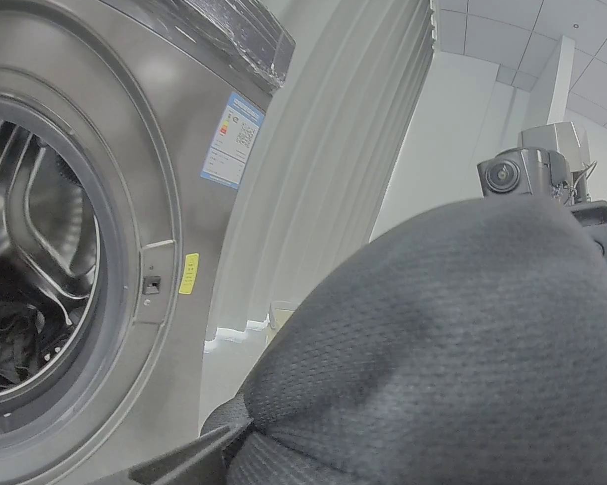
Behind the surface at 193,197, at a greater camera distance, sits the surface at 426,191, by 1964 mm.
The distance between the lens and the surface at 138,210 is 266 mm.
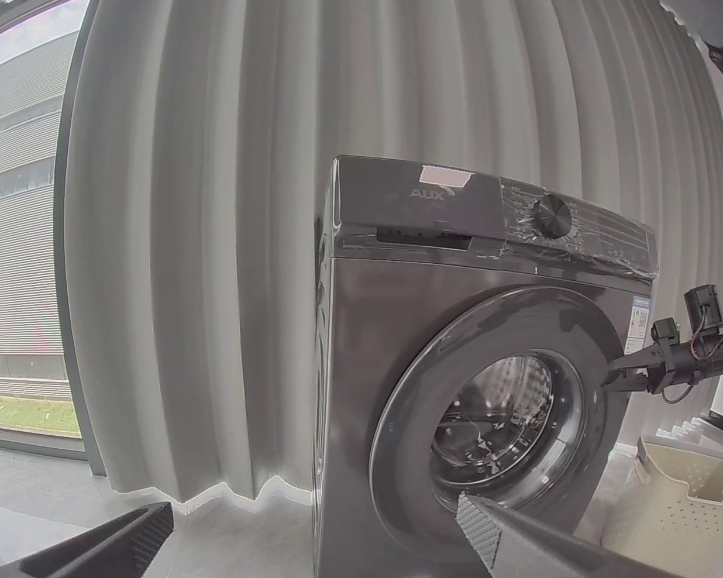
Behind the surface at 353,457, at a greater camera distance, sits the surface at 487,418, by 116 mm.
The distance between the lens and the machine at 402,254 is 369 mm.
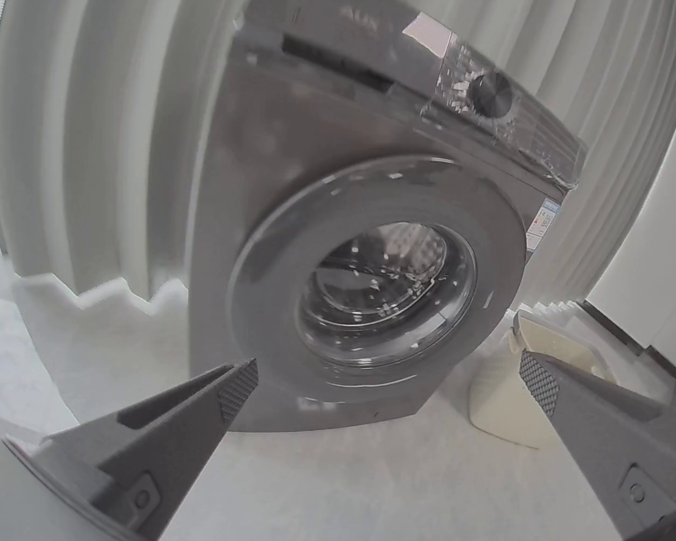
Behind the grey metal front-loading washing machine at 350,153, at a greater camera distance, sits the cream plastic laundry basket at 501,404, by 430 mm.
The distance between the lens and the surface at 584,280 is 1694 mm.
